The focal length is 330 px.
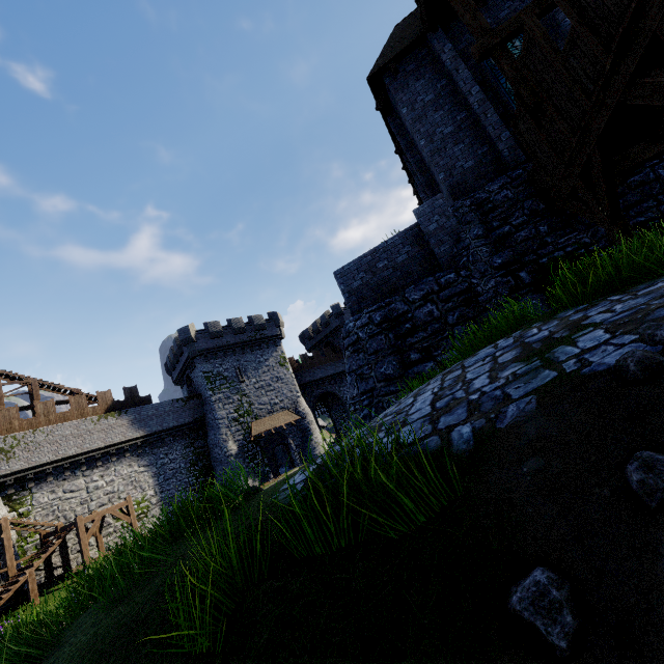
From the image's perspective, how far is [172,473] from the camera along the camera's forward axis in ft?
96.4

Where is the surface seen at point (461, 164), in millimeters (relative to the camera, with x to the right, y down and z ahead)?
(4334, -5623, 11141)

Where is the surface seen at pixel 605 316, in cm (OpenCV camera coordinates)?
(232, -13, 281)

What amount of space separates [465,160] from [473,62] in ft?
10.9

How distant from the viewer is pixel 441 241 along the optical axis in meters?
10.2

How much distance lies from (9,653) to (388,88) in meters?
16.4

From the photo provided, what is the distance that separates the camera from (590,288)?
3.83 meters

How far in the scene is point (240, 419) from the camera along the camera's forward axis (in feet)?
109

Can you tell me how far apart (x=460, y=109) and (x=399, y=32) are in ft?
16.3

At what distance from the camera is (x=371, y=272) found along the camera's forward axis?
11.3m

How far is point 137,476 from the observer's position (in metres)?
27.4

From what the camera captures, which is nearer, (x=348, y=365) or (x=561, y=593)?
(x=561, y=593)

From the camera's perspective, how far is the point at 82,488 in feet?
80.9

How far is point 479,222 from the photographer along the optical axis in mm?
9883

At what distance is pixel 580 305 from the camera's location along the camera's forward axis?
3.77m

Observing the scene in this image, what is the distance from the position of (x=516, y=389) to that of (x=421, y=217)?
910 centimetres

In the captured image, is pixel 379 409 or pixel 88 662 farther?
pixel 379 409

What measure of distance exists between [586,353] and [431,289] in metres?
7.77

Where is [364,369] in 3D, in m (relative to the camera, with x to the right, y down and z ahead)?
(0.96, 1.11, 9.73)

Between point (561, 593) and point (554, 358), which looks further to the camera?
point (554, 358)

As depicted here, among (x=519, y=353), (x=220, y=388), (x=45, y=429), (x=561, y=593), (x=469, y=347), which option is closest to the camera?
(x=561, y=593)

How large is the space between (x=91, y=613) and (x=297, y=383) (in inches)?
1507

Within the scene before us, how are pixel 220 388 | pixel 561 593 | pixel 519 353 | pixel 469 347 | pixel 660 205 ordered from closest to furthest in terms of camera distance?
pixel 561 593
pixel 519 353
pixel 469 347
pixel 660 205
pixel 220 388
